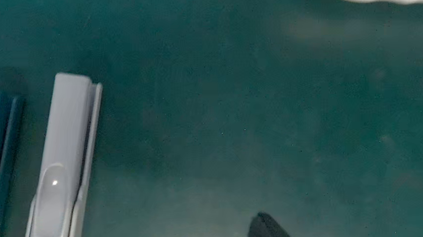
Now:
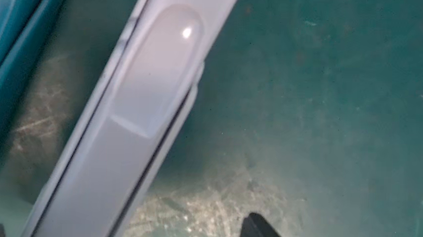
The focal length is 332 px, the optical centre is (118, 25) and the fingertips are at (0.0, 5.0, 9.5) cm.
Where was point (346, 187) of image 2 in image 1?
[203, 229]
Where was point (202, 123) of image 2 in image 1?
[106, 224]
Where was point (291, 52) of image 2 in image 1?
[140, 161]
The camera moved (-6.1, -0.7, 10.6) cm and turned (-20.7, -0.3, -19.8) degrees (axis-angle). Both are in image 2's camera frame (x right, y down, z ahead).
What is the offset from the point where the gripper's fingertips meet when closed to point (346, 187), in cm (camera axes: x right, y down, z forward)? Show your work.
Match in image 1: (203, 229)
Lens distortion: small
With the camera's turn undone = (203, 229) rotated by (20.7, 0.3, 19.8) degrees = (148, 105)
Shift in x = 148 - 346 = -198 px
Pixels from centre = 148 - 118 = 30 px
Depth = (focal length * move right - pixels from centre * move ahead) / shift = (332 * (-6.1) - 30 * 10.6) / (-198) = (-2025.2 - 318) / (-198) = -2343.2 / (-198) = 11.8 cm
Right of the camera ~ 8.1 cm
Down from the camera ~ 5.5 cm
Offset = (right, down, depth) - fingertips = (8.1, 5.5, 11.8) - (0.0, 5.0, 9.5) = (8.1, 0.5, 2.3) cm
Is that point where the fingertips would close? no
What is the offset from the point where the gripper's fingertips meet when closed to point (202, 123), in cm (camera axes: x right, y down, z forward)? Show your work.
Match in image 1: (106, 224)
Lens distortion: small
With the camera's turn undone = (106, 224) rotated by (20.7, 0.3, 19.8) degrees = (70, 74)
Shift in x = 70 - 202 = -132 px
Pixels from centre = 70 - 118 = -48 px
Depth = (focal length * move right - pixels from centre * move ahead) / shift = (332 * (-6.1) - (-48) * 10.6) / (-132) = (-2025.2 - (-508.8)) / (-132) = -1516.4 / (-132) = 11.5 cm
Right of the camera ~ 2.9 cm
Down from the camera ~ 3.2 cm
Offset = (right, down, depth) - fingertips = (2.9, 3.2, 11.5) - (0.0, 5.0, 9.5) = (2.9, -1.8, 2.0) cm
Is that point where the fingertips would close? no
